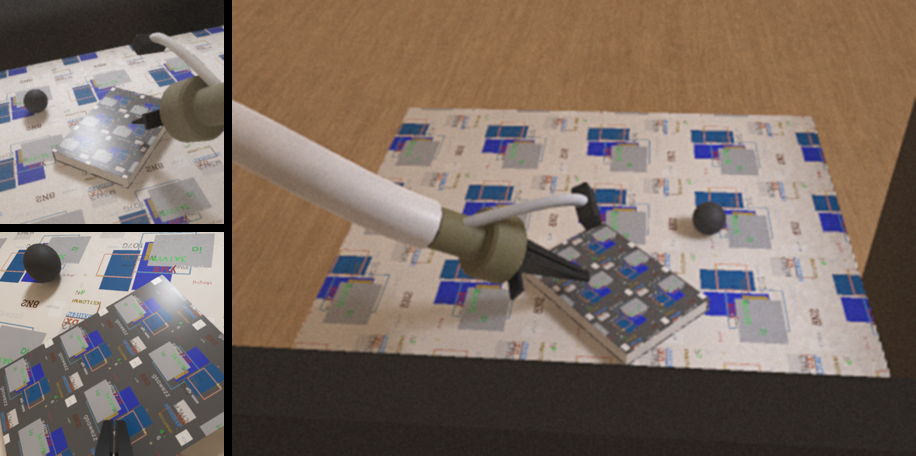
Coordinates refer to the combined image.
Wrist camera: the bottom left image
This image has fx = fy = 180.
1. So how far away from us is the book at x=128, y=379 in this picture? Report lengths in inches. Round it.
roughly 6 inches
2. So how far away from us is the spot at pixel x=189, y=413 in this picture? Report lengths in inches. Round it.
roughly 5 inches
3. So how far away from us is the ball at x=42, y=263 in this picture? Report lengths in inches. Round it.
roughly 9 inches
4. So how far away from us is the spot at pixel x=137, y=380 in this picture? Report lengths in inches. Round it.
roughly 6 inches
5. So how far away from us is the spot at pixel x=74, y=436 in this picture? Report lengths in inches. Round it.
roughly 6 inches
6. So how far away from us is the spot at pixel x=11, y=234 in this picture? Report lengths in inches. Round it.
roughly 14 inches
